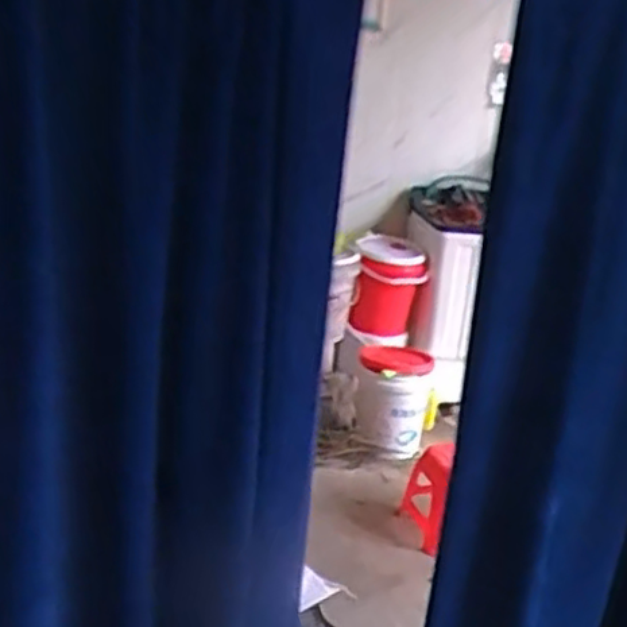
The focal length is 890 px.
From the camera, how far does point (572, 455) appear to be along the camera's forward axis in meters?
0.702

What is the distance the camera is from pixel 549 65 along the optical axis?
1.779ft

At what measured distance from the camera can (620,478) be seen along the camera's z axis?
0.722 meters

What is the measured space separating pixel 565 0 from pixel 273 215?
221 millimetres

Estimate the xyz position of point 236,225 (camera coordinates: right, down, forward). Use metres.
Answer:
(-0.046, -0.053, 0.565)

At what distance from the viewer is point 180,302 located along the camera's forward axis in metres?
0.596

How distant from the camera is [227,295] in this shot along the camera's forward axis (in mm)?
593

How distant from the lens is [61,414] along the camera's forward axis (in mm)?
662

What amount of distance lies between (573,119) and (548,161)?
30mm

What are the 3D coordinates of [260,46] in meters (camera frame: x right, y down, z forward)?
(-0.026, -0.137, 0.481)

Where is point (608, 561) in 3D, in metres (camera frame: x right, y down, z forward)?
(0.261, 0.219, 0.746)

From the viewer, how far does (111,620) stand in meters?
0.738

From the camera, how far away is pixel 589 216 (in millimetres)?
608

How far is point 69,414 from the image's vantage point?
0.662 meters
